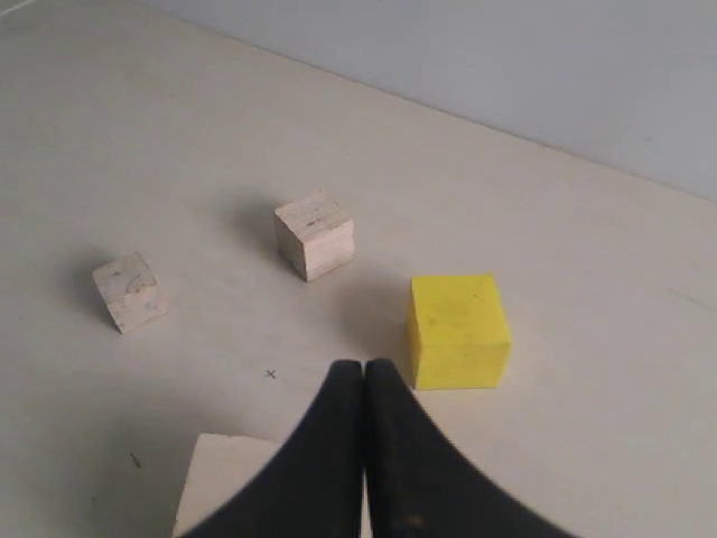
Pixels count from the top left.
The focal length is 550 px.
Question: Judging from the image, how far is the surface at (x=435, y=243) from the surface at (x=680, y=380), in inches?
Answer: 8.6

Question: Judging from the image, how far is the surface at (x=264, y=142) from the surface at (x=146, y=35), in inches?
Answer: 12.0

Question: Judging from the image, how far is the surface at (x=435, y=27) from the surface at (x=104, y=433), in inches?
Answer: 19.3

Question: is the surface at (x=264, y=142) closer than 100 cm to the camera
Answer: Yep.

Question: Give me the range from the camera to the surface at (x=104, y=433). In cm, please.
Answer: 38.8

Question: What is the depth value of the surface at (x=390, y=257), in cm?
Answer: 49.7

